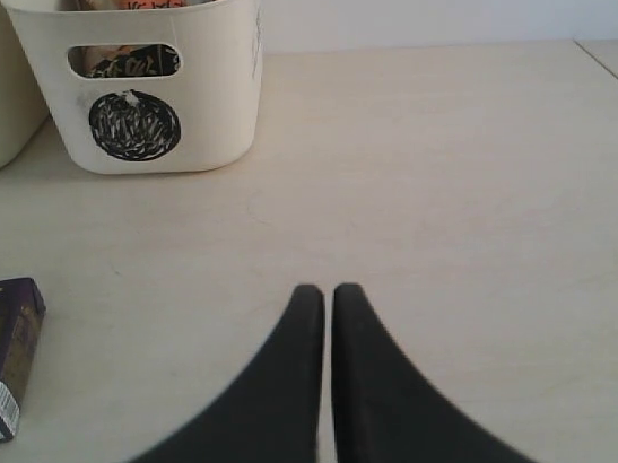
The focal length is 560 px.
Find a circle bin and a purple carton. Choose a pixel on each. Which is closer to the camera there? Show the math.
Circle bin: at (219, 75), depth: about 41.4 cm
Purple carton: at (1, 360), depth: about 27.9 cm
Compare the depths: 27.9 < 41.4
Closer: purple carton
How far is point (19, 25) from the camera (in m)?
0.382
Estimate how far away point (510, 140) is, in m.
0.500
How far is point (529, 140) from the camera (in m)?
0.498
